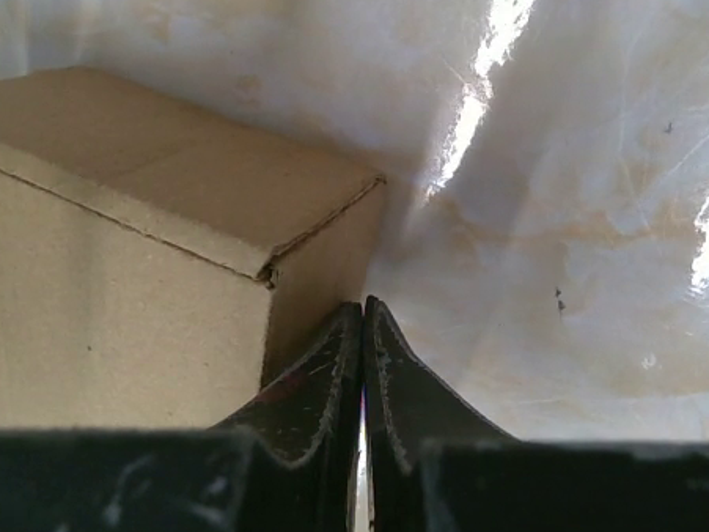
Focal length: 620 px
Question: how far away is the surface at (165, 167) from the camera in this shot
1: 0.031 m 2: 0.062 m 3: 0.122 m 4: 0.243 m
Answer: 3

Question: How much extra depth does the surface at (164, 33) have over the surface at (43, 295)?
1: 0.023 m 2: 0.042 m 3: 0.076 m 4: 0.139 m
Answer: 1

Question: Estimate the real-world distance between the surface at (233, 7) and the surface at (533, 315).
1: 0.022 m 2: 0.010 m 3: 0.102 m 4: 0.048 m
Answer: 3

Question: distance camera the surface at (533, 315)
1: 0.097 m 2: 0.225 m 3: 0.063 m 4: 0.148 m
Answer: 4

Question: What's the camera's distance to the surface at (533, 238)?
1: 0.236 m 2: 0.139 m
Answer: 2

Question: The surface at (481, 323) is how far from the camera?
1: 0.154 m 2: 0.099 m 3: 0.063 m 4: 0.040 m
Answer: 1

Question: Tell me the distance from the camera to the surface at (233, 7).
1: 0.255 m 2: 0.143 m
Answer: 2

